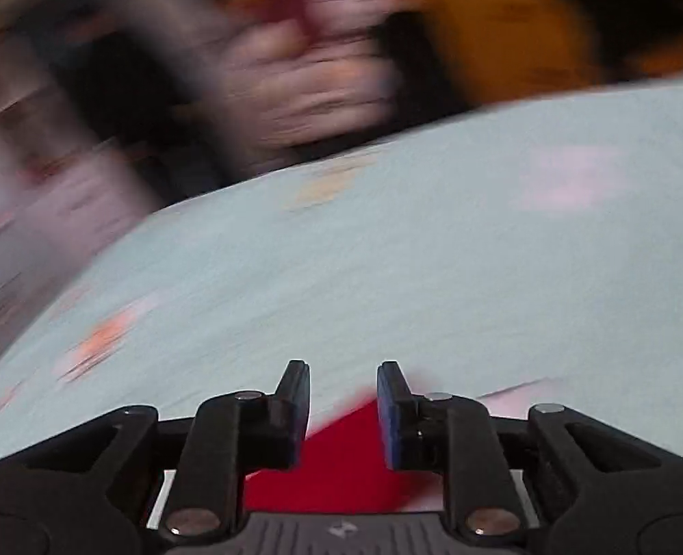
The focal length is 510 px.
Prompt: Can you tell if the surface at 500,32 is more than 50 centimeters away from the camera? (Y/N)
Response: Y.

Prompt: Can you tell if the surface at 313,77 is more than 150 centimeters away from the camera? (Y/N)
Response: N.

Prompt: Estimate depth: the surface at 595,403. Round it.
Response: 16 centimeters.

